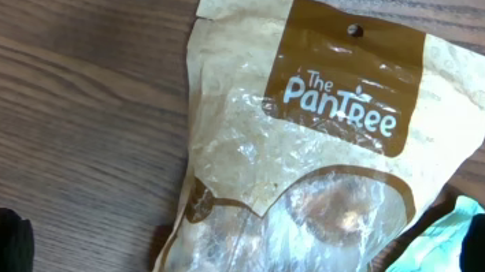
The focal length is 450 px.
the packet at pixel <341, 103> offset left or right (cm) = right: 4.8
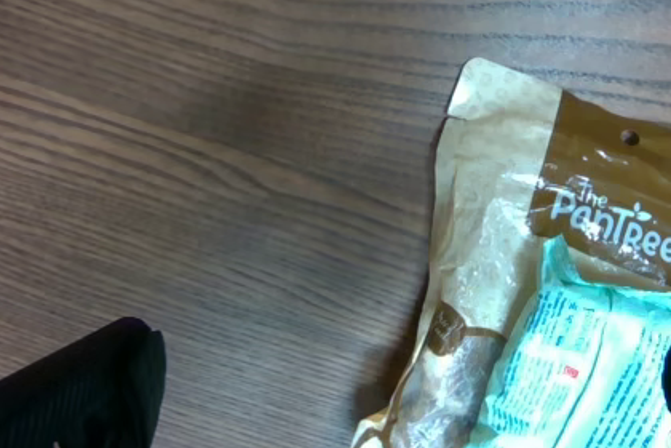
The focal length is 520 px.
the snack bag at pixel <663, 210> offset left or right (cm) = right: 10.6
